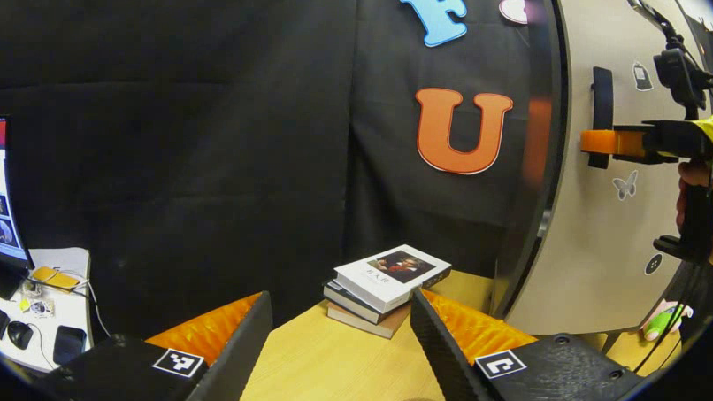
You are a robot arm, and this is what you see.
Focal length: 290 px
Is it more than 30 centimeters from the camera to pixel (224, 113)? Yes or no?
yes
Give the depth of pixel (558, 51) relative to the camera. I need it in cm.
27.4
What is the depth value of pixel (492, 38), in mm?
692
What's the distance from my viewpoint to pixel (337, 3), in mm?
748
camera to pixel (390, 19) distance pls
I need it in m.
0.823
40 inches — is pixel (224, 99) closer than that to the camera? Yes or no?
yes
